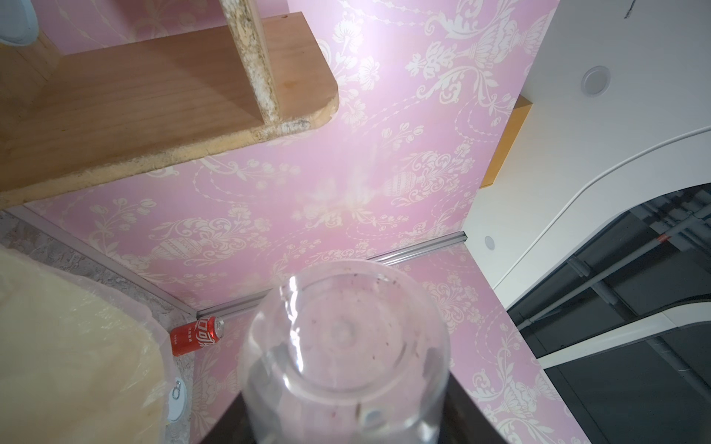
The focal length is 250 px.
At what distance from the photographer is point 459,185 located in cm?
73.5

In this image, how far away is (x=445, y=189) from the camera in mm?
728

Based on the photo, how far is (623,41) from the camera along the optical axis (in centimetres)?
119.1

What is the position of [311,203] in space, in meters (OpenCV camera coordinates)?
(-0.101, -0.033, 0.608)

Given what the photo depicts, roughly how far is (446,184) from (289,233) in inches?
18.05

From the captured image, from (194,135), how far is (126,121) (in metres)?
0.068

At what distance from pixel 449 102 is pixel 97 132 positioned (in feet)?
1.762

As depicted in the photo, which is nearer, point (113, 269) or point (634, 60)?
point (113, 269)

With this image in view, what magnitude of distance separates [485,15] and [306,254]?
65.4cm

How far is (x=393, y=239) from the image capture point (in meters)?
0.855

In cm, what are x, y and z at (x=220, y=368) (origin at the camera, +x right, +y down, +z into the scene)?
(-39.8, 42.4, 74.8)

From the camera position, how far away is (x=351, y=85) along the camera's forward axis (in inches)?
16.93

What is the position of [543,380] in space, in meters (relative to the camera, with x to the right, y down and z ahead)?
(0.537, 0.428, 0.700)

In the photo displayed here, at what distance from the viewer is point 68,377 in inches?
7.99

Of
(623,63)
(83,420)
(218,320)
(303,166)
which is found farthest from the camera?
(623,63)

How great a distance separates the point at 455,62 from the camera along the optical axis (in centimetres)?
45.6

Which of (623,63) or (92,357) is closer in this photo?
(92,357)

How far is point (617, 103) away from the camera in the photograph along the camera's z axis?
1.269 meters

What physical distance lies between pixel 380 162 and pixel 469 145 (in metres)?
0.236

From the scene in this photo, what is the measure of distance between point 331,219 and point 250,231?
0.668 ft

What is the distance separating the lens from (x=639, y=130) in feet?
4.007

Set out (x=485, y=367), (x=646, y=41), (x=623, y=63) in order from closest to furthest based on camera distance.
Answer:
(x=485, y=367) → (x=646, y=41) → (x=623, y=63)
